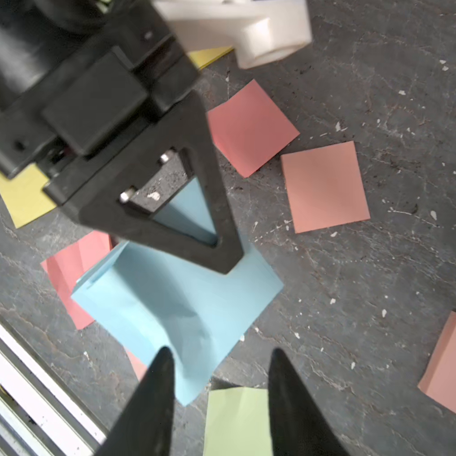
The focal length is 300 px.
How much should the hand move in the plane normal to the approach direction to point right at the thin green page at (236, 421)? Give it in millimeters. Aligning the claw with the thin green page at (236, 421) in the gripper's own frame takes 10 millimeters right and 233 millimeters down.
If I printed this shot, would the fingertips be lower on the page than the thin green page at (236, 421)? No.
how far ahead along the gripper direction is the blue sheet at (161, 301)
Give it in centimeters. 4 centimeters ahead.
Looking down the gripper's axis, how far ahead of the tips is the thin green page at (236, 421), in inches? Estimated 4 inches.
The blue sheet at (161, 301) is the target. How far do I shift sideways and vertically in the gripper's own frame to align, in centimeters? To line the gripper up with the blue sheet at (161, 301) in its own frame, it should move 3 centimeters left and 2 centimeters down.
